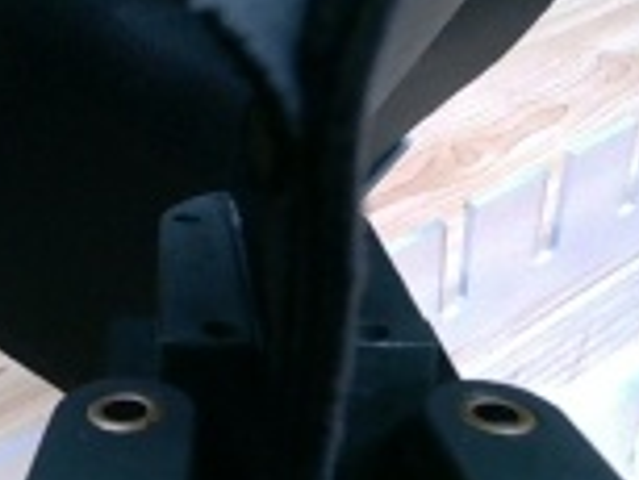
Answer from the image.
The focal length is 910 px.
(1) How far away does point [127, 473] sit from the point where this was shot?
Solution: About 66mm
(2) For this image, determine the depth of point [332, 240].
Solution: About 68mm
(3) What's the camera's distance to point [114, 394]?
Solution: About 75mm
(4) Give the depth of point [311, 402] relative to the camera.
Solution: About 72mm
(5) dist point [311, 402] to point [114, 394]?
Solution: About 17mm
